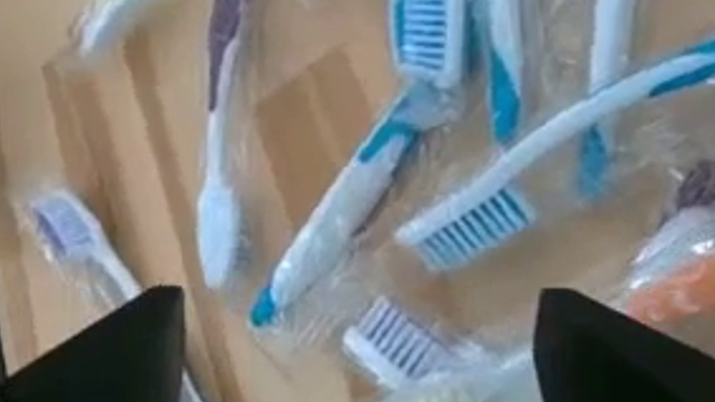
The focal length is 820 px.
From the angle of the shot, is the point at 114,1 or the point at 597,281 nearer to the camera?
the point at 597,281

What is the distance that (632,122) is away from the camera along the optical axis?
19.9 cm

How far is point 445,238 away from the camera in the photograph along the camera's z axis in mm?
200

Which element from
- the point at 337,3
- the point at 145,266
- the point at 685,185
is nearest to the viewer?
the point at 685,185

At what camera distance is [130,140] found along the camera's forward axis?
0.948 feet

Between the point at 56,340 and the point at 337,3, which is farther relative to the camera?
the point at 56,340

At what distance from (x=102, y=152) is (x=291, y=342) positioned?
11.1cm

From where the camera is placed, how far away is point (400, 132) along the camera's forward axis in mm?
225

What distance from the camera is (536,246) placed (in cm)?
20.8

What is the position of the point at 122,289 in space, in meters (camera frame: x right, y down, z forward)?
(-0.080, 0.030, 0.273)

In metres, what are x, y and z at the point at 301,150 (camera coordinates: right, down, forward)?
(-0.017, -0.015, 0.249)

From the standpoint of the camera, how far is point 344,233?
0.754 ft

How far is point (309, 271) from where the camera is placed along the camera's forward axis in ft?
0.765

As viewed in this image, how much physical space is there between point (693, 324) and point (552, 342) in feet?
0.311

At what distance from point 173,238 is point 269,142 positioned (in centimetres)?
4.8

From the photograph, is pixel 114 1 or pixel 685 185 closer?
pixel 685 185

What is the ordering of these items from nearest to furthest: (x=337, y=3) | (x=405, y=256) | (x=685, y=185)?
(x=685, y=185)
(x=405, y=256)
(x=337, y=3)

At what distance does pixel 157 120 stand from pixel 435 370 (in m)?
0.141

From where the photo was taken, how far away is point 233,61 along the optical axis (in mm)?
262

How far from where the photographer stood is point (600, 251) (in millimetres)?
200

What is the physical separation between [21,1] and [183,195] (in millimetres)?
136

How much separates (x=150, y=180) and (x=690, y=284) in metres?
0.176

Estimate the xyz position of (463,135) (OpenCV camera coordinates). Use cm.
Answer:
(2.7, -1.7, 21.9)
